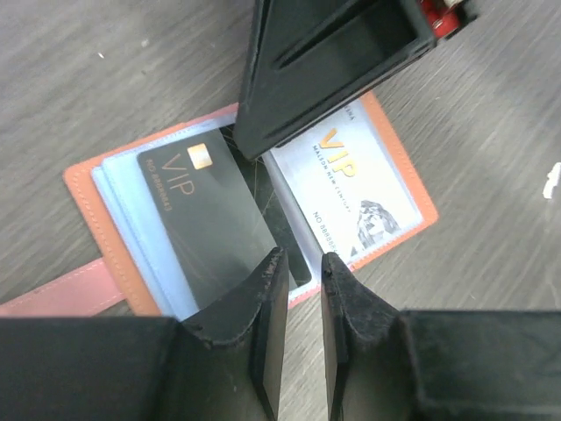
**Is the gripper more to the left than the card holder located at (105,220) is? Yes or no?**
No.

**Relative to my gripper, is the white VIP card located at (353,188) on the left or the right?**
Right.

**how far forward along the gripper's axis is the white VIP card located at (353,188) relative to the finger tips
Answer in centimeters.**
Roughly 5.3 cm.

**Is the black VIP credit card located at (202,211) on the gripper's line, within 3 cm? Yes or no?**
No.

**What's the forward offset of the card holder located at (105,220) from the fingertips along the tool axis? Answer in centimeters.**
Roughly 2.4 cm.

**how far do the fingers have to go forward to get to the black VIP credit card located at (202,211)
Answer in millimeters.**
Roughly 30 mm.

